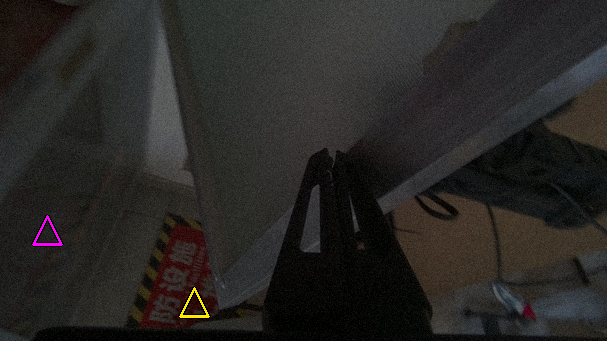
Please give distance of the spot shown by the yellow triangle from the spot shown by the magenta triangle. 784 millimeters
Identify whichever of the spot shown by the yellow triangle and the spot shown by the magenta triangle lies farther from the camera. the spot shown by the yellow triangle
